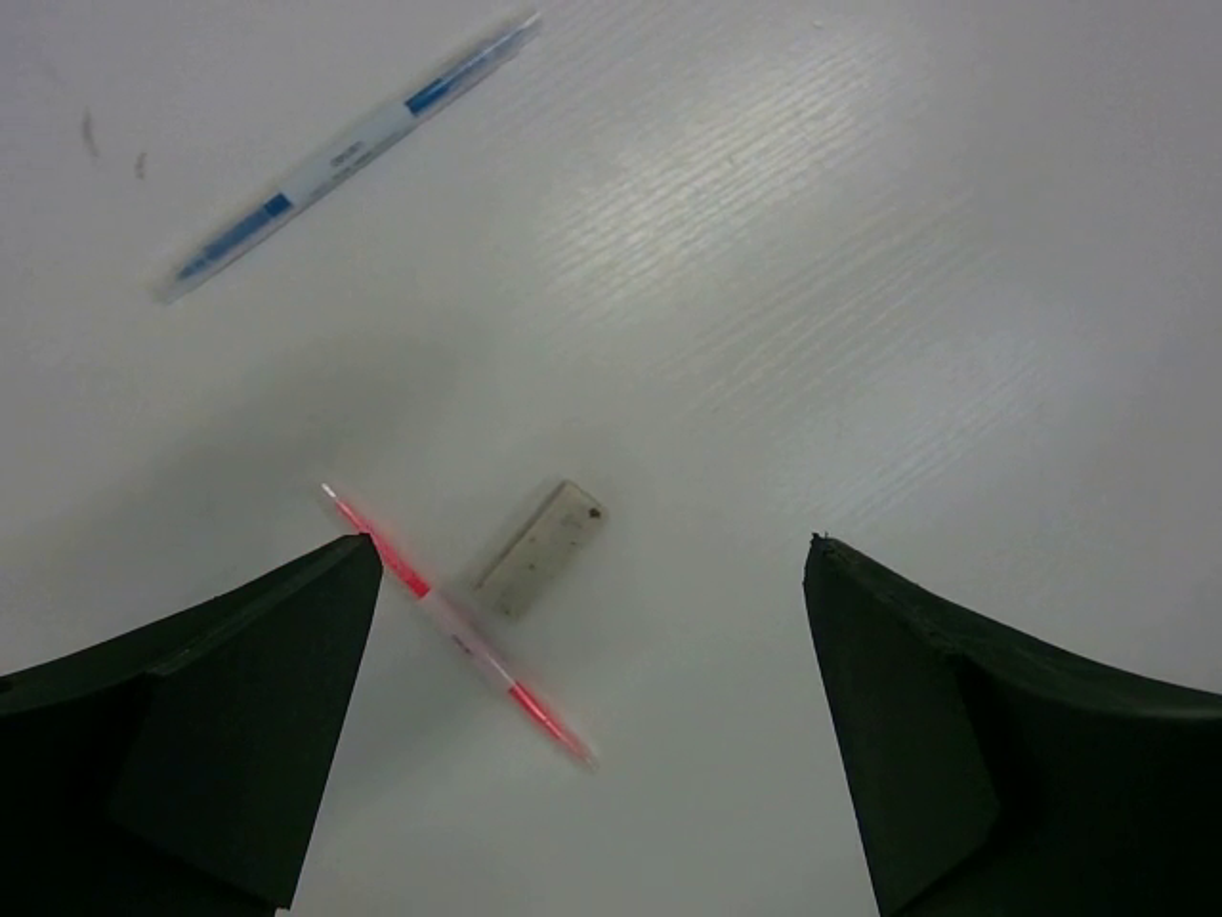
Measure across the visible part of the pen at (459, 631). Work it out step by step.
True span ≈ 15.0 cm
Edge pixels: (322, 485), (585, 765)
Apparent span = √((585 - 322)² + (765 - 485)²) = 384 px
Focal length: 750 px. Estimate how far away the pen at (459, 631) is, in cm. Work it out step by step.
Depth = focal length · true span / apparent span = 750 · 15.0 / 384 = 29.3 cm
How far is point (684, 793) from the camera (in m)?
0.309
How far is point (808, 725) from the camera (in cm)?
31.2
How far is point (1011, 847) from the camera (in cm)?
7.1
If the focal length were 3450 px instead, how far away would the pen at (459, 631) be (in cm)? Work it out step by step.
Depth = focal length · true span / apparent span = 3450 · 15.0 / 384 = 134.8 cm
